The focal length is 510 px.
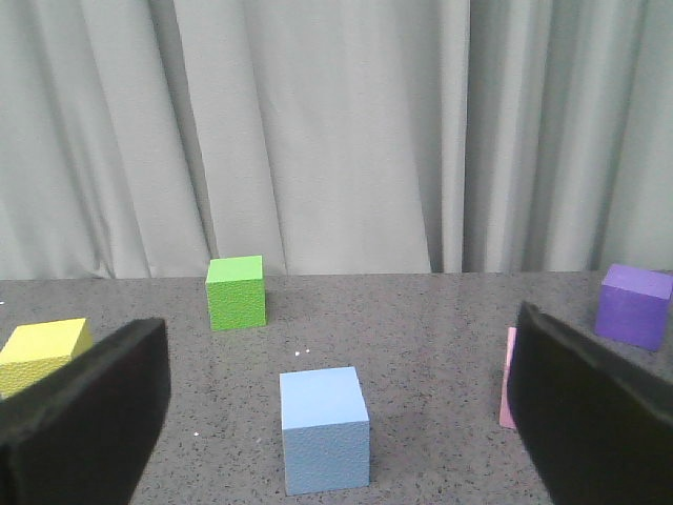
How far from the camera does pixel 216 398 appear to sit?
47.2 centimetres

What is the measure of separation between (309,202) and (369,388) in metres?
0.281

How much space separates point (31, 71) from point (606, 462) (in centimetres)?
70.8

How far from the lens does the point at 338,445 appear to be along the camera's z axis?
0.360m

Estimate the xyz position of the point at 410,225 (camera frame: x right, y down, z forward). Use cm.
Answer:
(9.6, -0.4, 67.2)

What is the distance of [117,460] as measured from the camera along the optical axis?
0.081 meters

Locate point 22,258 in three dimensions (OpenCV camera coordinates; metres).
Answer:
(-0.425, 0.039, 0.702)

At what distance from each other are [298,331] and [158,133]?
0.958ft

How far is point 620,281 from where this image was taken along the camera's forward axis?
1.741 feet

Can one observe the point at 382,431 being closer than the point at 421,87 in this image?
Yes

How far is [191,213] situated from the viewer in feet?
2.191

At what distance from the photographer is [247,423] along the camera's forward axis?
1.446 ft

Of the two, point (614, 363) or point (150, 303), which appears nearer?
point (614, 363)

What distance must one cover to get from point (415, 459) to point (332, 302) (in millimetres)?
253

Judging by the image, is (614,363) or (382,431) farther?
(382,431)

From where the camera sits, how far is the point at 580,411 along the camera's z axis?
0.081m

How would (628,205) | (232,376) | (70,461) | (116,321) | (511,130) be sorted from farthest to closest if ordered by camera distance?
(628,205) > (511,130) > (116,321) > (232,376) > (70,461)

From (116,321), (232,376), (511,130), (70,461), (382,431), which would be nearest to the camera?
(70,461)

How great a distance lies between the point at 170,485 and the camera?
38.3 cm

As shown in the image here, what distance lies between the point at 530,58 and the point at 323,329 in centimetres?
40.0

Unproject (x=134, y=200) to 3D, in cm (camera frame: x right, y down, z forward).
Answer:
(-25.7, -3.6, 65.6)

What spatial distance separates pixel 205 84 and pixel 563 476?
58.7cm

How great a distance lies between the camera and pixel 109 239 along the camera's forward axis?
2.288 feet
